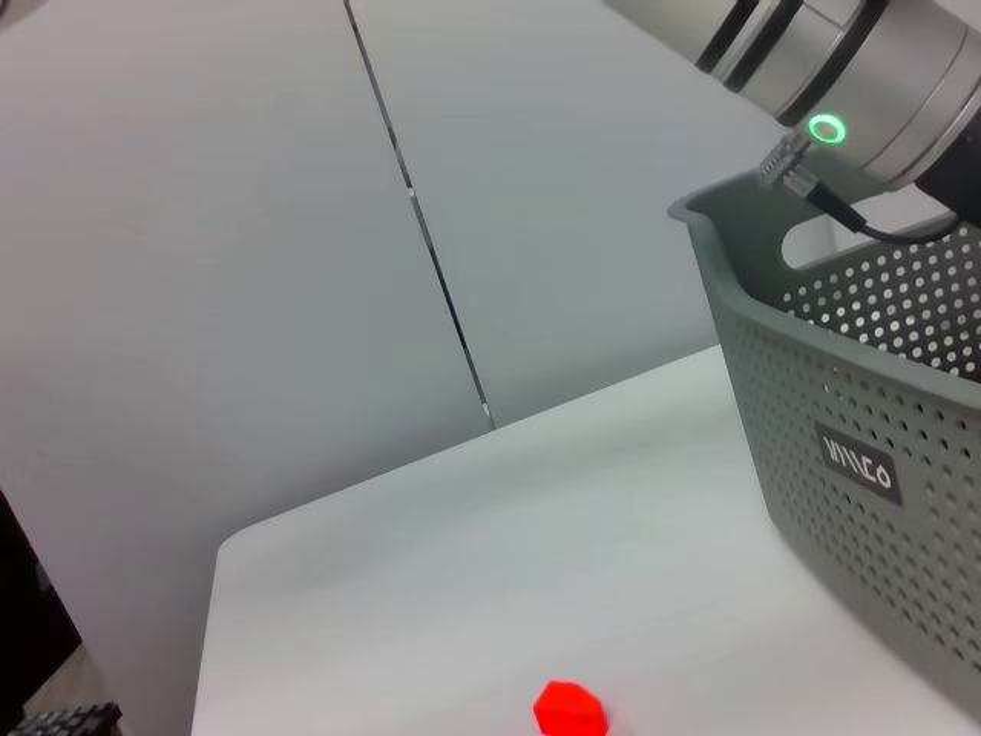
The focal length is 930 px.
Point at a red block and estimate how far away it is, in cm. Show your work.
Location: (567, 709)
Edges: (534, 709), (601, 709)
Size in pixels = 601 - 534 = 67 px
Actual size ~ 3.3 cm
Distance from the camera = focal length * actual size / size in pixels = 930 * 3.3 / 67 = 45.8 cm
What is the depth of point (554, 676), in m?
0.48
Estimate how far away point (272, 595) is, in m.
0.67
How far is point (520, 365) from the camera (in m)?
0.87
